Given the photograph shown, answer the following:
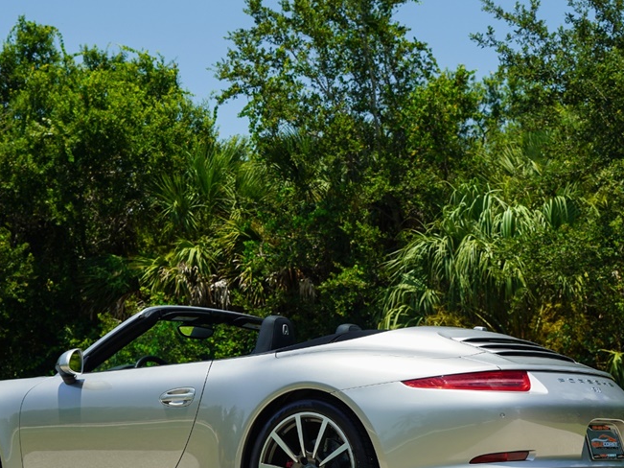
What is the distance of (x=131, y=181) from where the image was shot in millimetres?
23913

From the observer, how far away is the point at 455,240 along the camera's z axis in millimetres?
16585

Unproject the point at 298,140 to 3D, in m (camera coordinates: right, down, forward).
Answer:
(-0.23, -1.62, 19.31)

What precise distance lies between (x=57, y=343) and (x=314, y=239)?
6.64 m

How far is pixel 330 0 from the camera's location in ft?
63.8

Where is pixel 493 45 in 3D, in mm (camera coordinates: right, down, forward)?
(2740, -2848, 16810)

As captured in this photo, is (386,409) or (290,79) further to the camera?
(290,79)

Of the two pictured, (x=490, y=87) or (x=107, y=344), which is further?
(x=490, y=87)

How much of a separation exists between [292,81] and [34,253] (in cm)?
810

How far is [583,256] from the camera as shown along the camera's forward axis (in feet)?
44.1

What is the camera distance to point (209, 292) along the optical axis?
1995cm

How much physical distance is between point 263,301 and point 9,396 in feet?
41.5

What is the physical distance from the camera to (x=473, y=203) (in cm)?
1694

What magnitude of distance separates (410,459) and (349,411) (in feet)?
1.41

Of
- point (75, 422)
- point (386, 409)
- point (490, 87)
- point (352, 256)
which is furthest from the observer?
point (490, 87)

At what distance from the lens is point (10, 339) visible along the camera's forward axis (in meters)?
23.6

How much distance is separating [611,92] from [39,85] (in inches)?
683

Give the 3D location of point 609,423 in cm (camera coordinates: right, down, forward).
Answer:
(151, 96, 574)

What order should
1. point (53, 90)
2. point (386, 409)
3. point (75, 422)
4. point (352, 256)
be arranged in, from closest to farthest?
point (386, 409)
point (75, 422)
point (352, 256)
point (53, 90)

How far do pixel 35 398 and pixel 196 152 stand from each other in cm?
1558

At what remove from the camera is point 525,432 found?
530 centimetres

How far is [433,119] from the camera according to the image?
62.2ft

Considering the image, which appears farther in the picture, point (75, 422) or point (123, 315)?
point (123, 315)
